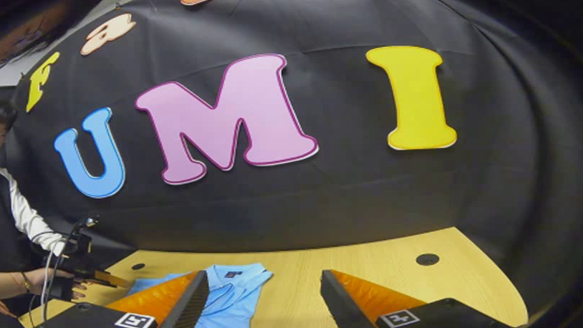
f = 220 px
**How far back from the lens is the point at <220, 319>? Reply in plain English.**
Roughly 12.0 in from the viewpoint.

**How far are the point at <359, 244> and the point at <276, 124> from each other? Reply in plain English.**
My estimate is 16.8 in.

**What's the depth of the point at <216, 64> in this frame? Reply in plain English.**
Close to 14.2 in.

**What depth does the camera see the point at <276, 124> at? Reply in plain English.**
16.2 in from the camera.

